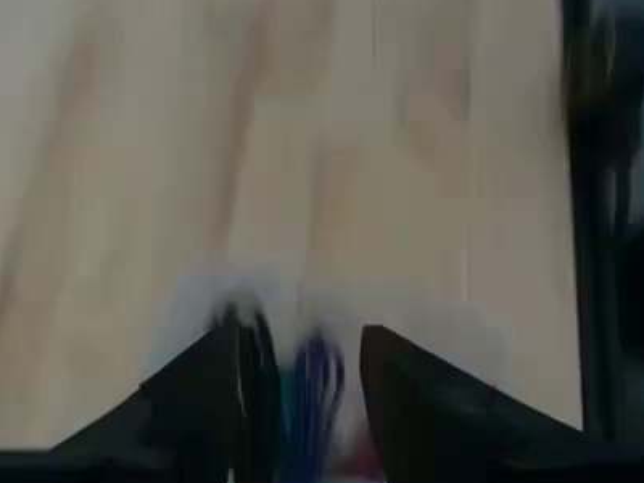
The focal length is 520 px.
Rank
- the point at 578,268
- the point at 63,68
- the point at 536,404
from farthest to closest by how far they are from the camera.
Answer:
the point at 63,68 → the point at 578,268 → the point at 536,404

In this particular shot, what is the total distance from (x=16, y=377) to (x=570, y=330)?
0.306 metres

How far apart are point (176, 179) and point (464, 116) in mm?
184

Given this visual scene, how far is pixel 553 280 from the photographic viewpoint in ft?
1.002

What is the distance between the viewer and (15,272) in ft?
0.960

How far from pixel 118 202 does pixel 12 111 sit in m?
0.107

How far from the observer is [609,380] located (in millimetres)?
288

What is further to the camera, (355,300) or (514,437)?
(355,300)

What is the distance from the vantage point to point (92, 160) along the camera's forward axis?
32.1 centimetres

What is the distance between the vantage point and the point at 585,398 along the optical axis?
0.284 metres

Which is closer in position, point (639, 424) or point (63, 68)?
point (639, 424)

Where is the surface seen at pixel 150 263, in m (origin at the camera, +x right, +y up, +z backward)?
(-0.102, -0.013, -0.299)

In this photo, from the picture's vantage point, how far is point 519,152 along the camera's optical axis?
0.333 m

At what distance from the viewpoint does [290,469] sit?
228 mm

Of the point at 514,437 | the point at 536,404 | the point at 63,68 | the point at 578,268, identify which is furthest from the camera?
the point at 63,68

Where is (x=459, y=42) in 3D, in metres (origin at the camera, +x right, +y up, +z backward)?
(0.089, 0.131, -0.361)

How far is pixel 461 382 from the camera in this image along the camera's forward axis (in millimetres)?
80

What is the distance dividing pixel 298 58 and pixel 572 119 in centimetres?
17.5

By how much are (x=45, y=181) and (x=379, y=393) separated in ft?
0.968

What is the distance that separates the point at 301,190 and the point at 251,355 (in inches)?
4.19

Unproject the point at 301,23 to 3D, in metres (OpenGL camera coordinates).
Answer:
(-0.015, 0.149, -0.363)

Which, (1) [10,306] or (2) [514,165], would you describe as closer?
(1) [10,306]

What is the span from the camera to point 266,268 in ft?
0.986
